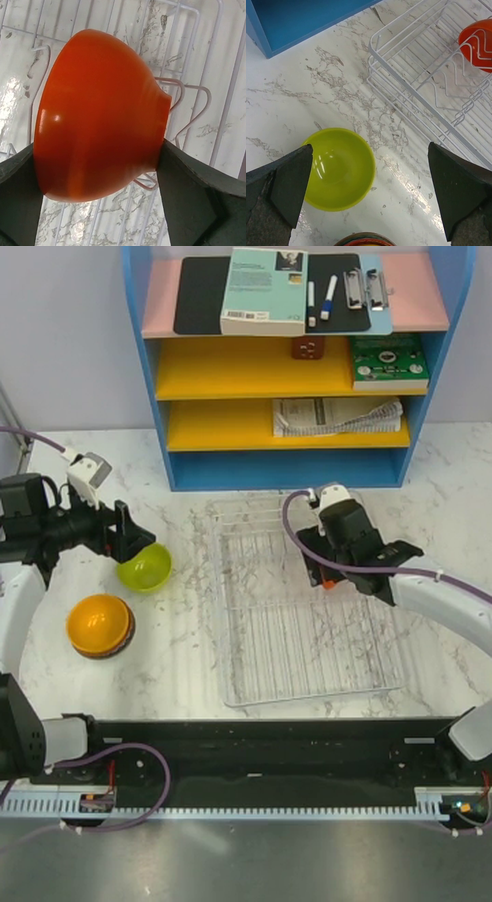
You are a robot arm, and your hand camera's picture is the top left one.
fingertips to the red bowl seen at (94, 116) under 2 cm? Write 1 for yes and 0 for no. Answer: 0
